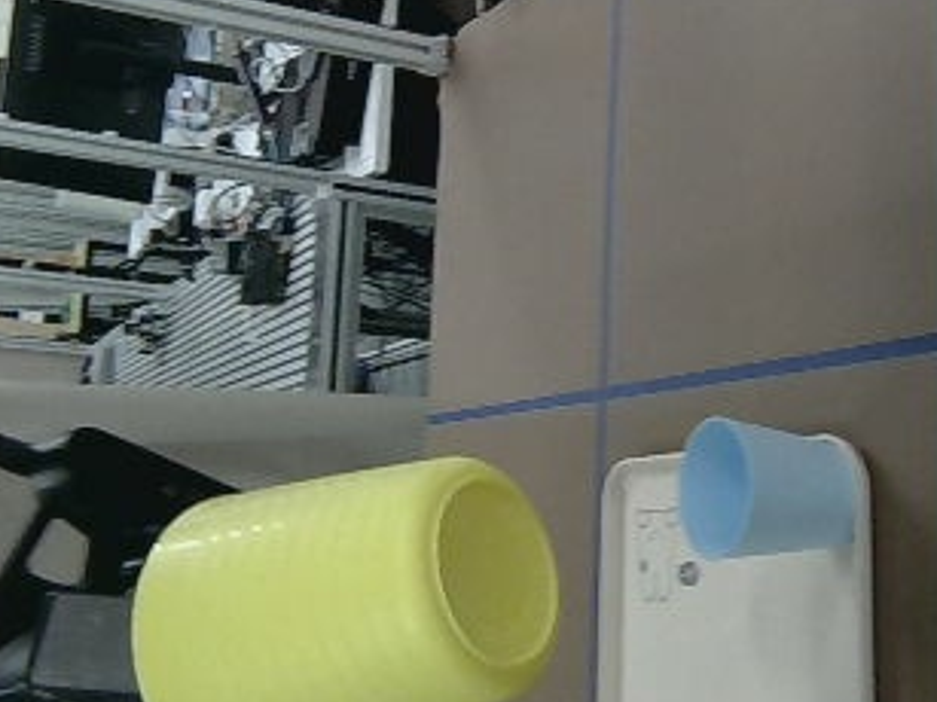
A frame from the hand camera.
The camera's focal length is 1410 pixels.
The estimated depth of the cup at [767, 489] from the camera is 73 cm.
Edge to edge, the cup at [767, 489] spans 7 cm.
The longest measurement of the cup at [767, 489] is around 10 cm.
